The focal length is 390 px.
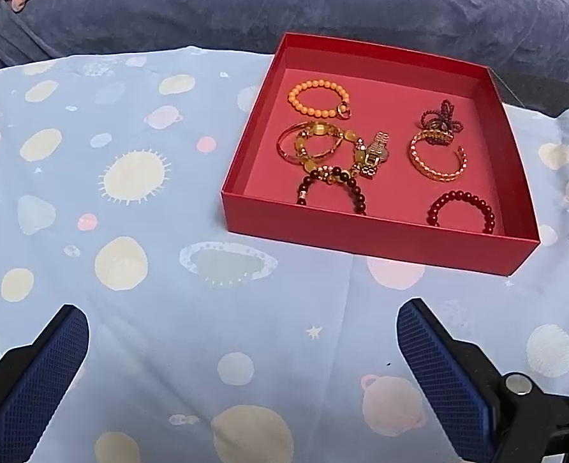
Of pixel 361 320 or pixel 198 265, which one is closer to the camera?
pixel 361 320

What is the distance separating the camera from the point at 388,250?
0.951 feet

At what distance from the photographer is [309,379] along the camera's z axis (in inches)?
9.80

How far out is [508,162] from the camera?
1.046 feet

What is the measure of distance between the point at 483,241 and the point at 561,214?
153 millimetres

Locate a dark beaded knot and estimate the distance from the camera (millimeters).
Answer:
(438,118), 384 millimeters

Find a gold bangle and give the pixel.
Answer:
[437, 159]

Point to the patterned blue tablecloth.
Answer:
(124, 287)

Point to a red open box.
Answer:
(373,233)

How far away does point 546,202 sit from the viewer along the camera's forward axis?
13.20 inches

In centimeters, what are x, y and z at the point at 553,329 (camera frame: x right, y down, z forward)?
(22.1, 8.5, 25.9)

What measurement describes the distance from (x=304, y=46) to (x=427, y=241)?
271 mm

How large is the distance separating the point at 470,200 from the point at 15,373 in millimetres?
352

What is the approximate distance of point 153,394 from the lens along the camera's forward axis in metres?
0.24

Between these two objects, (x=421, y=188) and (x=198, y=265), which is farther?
(x=421, y=188)

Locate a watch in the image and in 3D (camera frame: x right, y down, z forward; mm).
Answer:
(375,152), at (85, -71, 352)

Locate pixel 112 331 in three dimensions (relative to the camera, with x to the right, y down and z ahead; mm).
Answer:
(-122, 75, 260)

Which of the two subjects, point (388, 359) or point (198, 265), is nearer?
point (388, 359)

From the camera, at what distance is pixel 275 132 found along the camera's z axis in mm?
378

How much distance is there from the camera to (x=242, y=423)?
9.07 inches

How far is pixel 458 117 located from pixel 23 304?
18.50 inches

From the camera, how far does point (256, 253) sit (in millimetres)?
303
